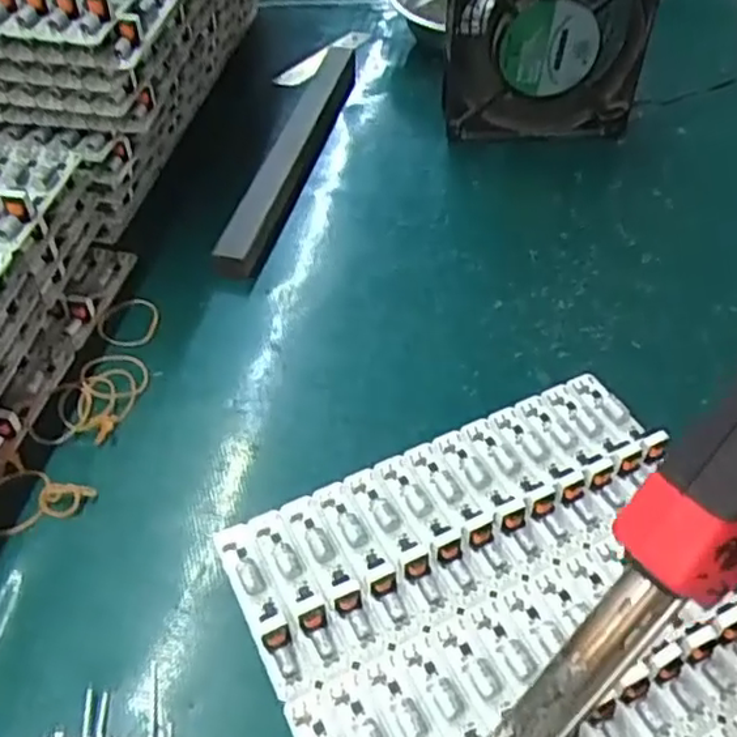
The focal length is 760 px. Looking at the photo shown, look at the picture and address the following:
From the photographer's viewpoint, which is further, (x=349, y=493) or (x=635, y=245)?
(x=635, y=245)

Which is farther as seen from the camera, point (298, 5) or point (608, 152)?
point (298, 5)

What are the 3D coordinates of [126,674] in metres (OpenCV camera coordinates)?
(-0.090, 0.114, 0.283)

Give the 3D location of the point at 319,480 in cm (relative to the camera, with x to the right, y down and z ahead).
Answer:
(-2.2, 4.9, 33.7)

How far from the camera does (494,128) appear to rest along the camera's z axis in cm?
50.6

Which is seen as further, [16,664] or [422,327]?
[422,327]

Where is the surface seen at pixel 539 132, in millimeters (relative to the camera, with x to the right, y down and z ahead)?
(114, -158, 509)

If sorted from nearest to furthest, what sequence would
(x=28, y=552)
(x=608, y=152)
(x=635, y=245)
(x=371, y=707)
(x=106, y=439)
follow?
(x=371, y=707), (x=28, y=552), (x=106, y=439), (x=635, y=245), (x=608, y=152)

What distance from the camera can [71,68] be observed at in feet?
1.201

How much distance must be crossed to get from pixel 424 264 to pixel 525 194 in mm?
95

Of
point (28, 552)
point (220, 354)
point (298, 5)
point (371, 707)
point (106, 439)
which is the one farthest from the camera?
point (298, 5)

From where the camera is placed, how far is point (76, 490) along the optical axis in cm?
32.8

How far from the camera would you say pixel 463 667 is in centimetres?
28.0

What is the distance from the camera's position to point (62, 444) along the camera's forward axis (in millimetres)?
349

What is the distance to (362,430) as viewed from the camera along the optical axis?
0.357 metres

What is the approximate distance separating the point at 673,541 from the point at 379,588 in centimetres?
13.2

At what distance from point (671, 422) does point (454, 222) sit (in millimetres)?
178

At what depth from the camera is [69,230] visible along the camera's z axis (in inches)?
15.08

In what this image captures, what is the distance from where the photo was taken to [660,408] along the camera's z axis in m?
0.358

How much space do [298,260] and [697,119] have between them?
286 millimetres

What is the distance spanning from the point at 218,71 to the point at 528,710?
1.599 feet

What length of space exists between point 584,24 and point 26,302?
348 millimetres

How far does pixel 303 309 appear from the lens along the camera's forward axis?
1.336 ft
